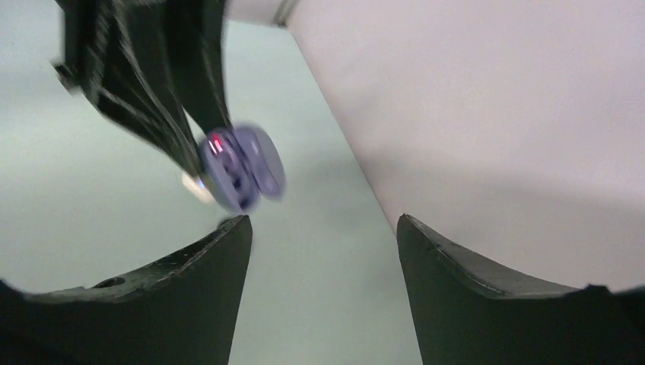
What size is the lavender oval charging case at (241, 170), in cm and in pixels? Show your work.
Real span ≈ 6.0 cm
Edges: (223, 129), (256, 204)
Span in the image = √((256 - 223)² + (204 - 129)²) = 82 px
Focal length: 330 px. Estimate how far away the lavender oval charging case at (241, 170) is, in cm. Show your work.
Depth = focal length · real span / span in the image = 330 · 6.0 / 82 = 24.1 cm
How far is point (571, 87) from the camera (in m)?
0.45
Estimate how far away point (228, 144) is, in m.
0.22
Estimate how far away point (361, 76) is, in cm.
71.4
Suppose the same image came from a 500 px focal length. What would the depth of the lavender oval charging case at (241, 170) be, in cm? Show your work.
Depth = focal length · real span / span in the image = 500 · 6.0 / 82 = 36.6 cm
